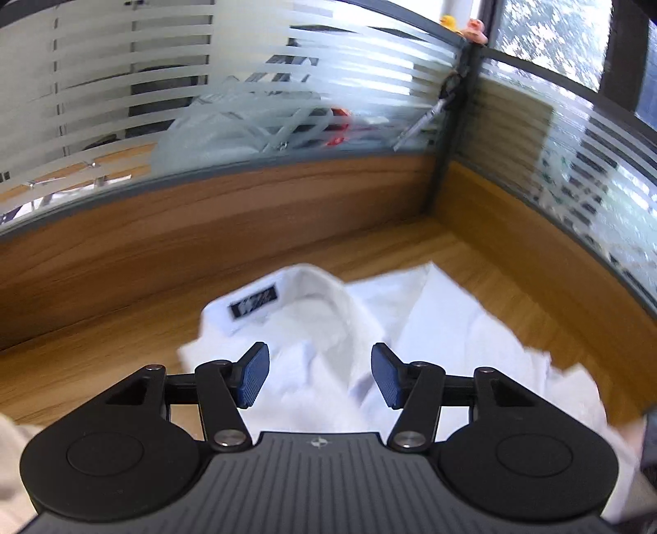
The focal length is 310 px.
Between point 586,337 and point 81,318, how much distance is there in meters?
0.707

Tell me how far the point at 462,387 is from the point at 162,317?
11.93 inches

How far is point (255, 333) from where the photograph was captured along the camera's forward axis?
0.298 m

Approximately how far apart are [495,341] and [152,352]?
1.234 feet

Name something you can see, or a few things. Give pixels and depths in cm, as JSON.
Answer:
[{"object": "wooden desk", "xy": [103, 357], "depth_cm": 24.1}, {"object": "dark neck label", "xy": [253, 303], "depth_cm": 31.2}, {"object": "white collared shirt", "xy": [444, 329], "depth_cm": 32.7}]

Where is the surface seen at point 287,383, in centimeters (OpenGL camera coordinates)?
(-3.1, -8.7, -23.0)

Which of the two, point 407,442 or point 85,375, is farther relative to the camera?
point 85,375

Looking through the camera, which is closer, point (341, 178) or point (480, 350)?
point (480, 350)

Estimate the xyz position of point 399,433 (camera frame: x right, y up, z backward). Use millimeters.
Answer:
(16, -37, -62)

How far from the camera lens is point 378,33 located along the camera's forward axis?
11.23 inches

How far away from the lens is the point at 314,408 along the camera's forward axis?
0.227 metres

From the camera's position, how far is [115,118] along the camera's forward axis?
0.197 meters

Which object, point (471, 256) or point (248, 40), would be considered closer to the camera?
point (248, 40)

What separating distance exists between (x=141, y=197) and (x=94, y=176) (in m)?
0.055

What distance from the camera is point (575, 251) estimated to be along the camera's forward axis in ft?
1.157

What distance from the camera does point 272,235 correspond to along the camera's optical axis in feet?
1.245

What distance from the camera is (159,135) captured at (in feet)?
0.771

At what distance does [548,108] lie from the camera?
0.324 meters
